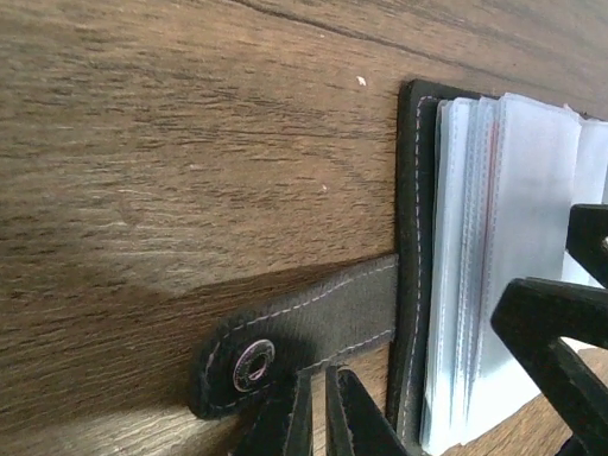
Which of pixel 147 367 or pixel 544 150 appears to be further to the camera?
pixel 544 150

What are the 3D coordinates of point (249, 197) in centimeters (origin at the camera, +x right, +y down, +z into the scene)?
(-1.0, -0.5, 8.4)

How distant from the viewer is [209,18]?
7.4 cm

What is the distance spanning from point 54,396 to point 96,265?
19 millimetres

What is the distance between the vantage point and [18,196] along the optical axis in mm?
60

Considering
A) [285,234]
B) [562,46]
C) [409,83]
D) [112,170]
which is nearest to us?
[112,170]

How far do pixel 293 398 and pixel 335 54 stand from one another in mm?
67

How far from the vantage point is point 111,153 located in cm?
6.7

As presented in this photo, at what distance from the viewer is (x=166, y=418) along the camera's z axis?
3.06 inches

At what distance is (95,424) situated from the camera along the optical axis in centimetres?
7.0

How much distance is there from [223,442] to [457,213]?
0.250ft

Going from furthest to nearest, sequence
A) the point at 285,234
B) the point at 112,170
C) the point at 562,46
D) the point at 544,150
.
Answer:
the point at 562,46 → the point at 544,150 → the point at 285,234 → the point at 112,170

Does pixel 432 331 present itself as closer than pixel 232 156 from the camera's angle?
No

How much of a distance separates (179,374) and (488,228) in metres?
0.085

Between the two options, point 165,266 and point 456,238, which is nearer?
point 165,266

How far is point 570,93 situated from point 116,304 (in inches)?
7.52

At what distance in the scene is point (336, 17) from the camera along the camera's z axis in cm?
9.3

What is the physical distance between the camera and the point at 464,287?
0.393 ft

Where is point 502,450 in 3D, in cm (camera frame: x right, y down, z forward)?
(8.0, 8.9, 18.3)

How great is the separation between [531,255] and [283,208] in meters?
0.090

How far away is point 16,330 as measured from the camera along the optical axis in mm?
61

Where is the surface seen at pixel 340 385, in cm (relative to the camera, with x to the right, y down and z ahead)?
(0.7, 2.8, 8.3)

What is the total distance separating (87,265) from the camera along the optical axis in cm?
6.6
